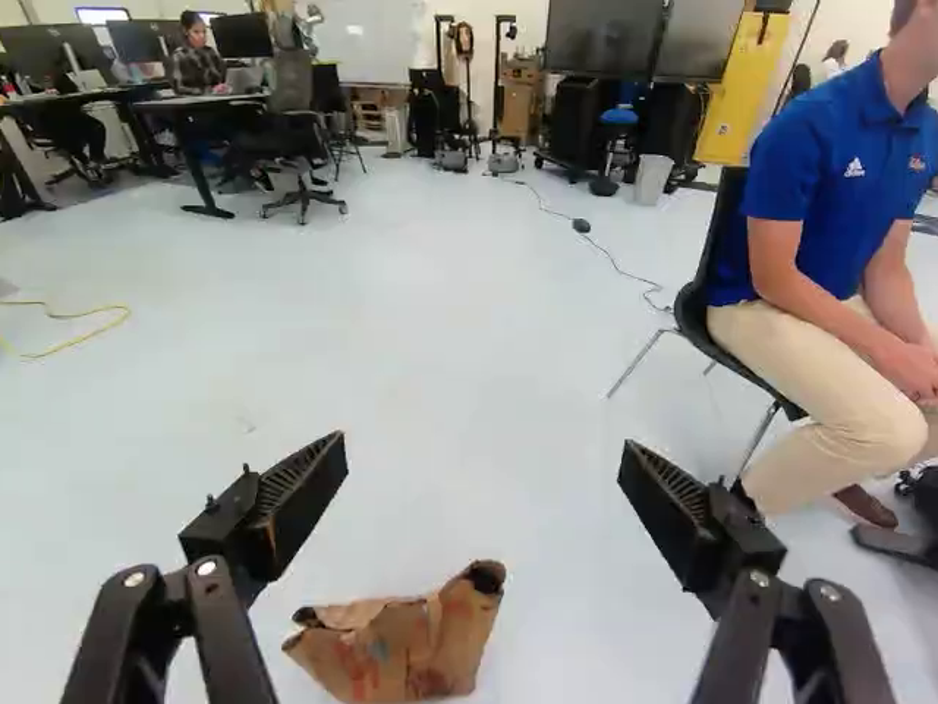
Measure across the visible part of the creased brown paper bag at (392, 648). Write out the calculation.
Physical span: about 30.7 cm
Edges: (307, 671), (493, 622)
Span in pixels = sqrt((493 - 307)^2 + (671 - 622)^2) = 192 px
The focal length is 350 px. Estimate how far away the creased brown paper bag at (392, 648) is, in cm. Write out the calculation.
Distance from the camera = focal length * physical span / span in pixels = 350 * 30.7 / 192 = 56.0 cm
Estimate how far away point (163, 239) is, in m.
2.301
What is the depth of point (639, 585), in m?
0.842
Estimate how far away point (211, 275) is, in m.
1.944
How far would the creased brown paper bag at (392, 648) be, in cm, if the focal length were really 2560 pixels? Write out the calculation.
Distance from the camera = focal length * physical span / span in pixels = 2560 * 30.7 / 192 = 409.3 cm
